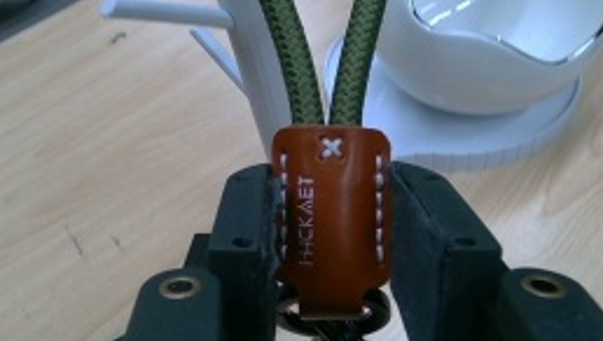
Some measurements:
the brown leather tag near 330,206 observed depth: 95 mm
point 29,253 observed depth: 304 mm
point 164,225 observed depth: 305 mm
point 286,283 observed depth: 96 mm
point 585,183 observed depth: 289 mm
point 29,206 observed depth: 331 mm
